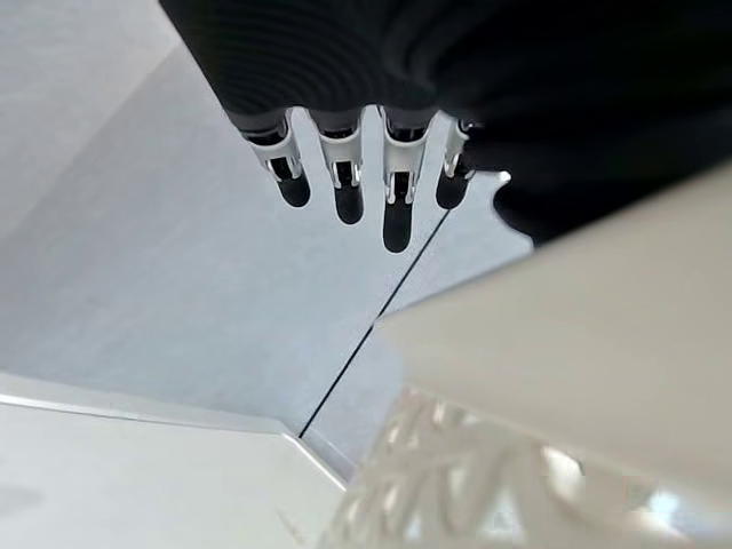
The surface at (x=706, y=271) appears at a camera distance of 9.7 cm.
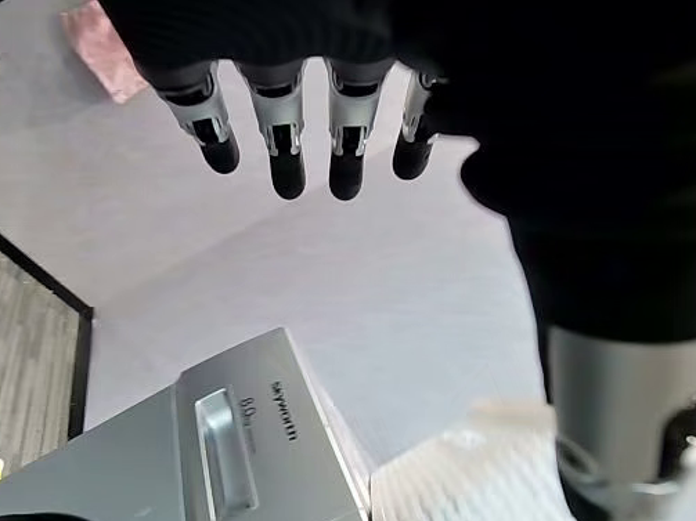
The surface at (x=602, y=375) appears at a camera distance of 7.3 cm.
